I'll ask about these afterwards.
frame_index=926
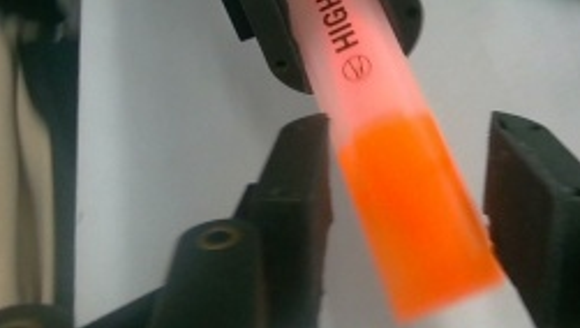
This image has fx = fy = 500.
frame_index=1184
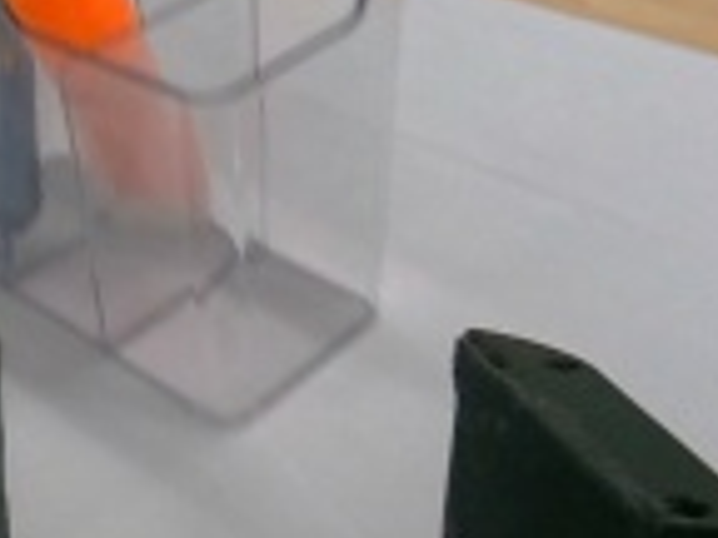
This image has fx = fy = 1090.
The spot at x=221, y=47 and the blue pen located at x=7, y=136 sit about 5.4 cm from each other.
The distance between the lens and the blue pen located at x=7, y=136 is 24.4 cm.
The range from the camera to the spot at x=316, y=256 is 24.6 cm.
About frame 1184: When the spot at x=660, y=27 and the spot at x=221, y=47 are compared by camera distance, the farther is the spot at x=660, y=27.
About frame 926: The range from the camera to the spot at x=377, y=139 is 11.2 cm.
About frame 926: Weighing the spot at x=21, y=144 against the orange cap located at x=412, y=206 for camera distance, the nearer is the orange cap located at x=412, y=206.
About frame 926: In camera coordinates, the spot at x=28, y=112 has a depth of 26.2 cm.
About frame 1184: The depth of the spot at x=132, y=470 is 23.8 cm.
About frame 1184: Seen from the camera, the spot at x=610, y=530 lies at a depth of 7.9 cm.
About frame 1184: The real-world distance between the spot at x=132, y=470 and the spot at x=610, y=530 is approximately 17.5 cm.
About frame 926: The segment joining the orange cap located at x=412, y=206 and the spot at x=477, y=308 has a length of 7.5 cm.
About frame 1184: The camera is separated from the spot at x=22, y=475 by 23.5 cm.
